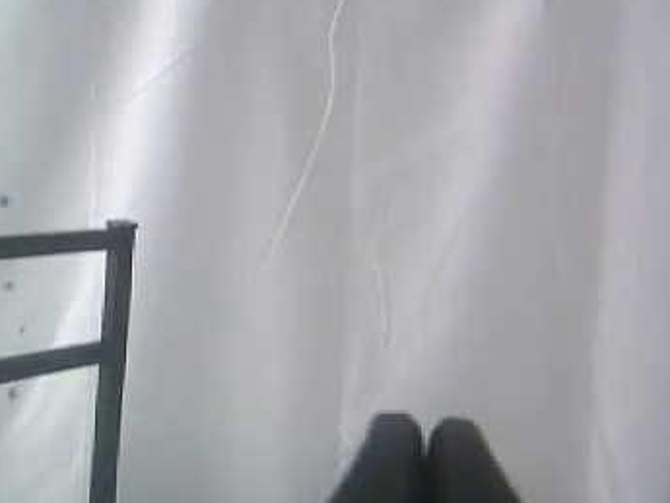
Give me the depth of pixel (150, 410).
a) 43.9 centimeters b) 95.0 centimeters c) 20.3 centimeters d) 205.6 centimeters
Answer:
b) 95.0 centimeters
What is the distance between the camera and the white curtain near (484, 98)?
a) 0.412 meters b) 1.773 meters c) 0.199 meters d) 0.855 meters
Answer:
d) 0.855 meters
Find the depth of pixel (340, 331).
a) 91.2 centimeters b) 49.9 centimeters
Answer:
a) 91.2 centimeters
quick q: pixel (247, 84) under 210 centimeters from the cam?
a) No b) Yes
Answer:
b) Yes
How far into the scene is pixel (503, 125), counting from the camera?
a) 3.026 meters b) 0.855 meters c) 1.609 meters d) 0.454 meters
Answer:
b) 0.855 meters
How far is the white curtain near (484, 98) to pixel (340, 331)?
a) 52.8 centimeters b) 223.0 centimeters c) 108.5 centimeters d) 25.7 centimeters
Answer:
d) 25.7 centimeters
